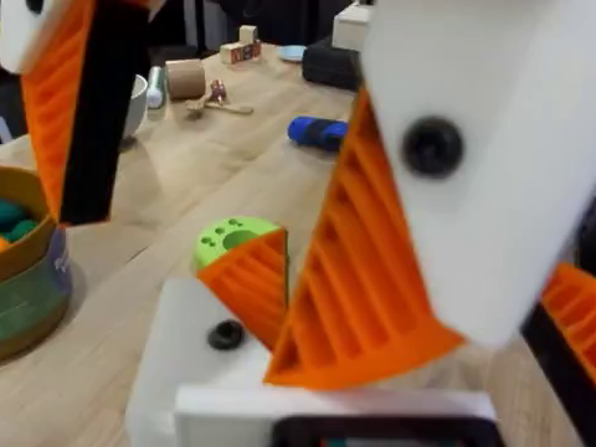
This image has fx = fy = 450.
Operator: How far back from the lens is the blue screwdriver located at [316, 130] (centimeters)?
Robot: 61.1
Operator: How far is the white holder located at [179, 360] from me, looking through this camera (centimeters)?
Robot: 10.2
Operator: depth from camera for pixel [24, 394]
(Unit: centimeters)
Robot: 30.6
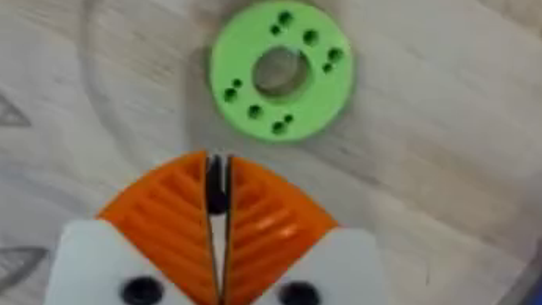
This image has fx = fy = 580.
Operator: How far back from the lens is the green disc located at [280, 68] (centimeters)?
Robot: 37.4
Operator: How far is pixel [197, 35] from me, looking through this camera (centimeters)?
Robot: 36.2
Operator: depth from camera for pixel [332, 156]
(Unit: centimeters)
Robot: 40.3
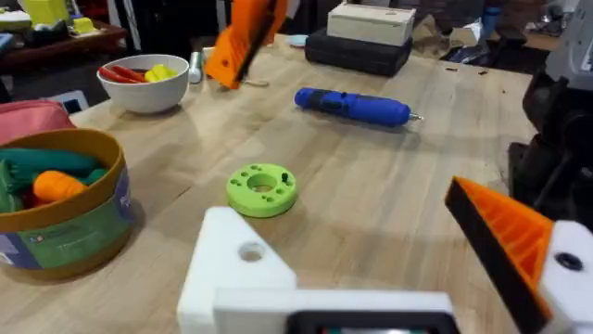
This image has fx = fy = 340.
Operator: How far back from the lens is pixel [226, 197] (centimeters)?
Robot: 43.1
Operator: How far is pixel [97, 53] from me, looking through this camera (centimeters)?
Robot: 341.5
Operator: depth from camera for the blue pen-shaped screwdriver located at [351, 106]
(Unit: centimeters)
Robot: 58.0
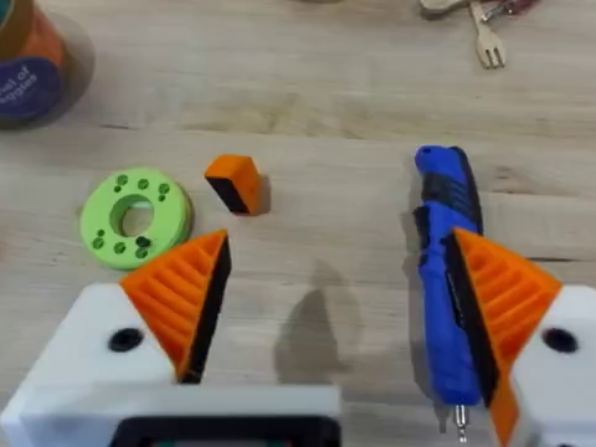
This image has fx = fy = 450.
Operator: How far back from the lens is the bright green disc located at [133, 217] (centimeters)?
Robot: 41.2
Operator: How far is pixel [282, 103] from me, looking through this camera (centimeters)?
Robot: 43.5
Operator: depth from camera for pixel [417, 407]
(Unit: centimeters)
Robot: 34.5
